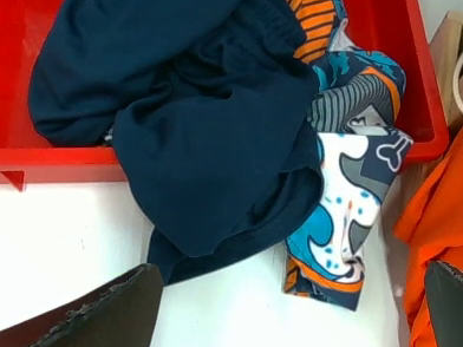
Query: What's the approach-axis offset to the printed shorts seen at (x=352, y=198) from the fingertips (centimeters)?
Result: About 15 cm.
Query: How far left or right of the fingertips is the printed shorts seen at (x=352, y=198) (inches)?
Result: Maybe 2 in to the right.
